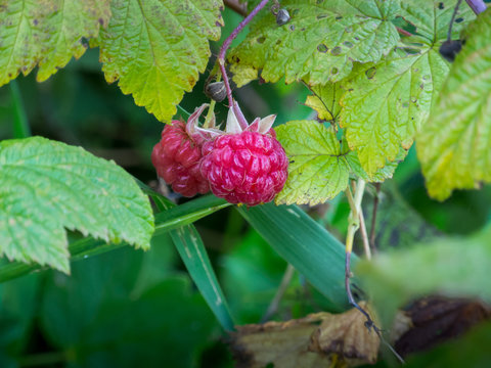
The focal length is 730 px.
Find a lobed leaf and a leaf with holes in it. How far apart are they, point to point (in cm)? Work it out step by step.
Lobed leaf: at (319, 164), depth ~ 15.8 cm
Leaf with holes in it: at (389, 104), depth ~ 15.0 cm
Gap across the image ~ 1.8 cm
Depth gap = 15.8 - 15.0 = 0.8 cm
Straight-line distance = sqrt(gap across the image**2 + depth gap**2) = sqrt(1.8**2 + 0.8**2) = 2.0 cm
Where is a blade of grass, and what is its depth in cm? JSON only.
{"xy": [199, 267], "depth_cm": 17.5}
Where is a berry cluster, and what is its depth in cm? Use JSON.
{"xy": [222, 159], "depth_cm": 14.6}
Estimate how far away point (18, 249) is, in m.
0.131
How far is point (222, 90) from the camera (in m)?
0.155
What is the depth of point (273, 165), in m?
0.147
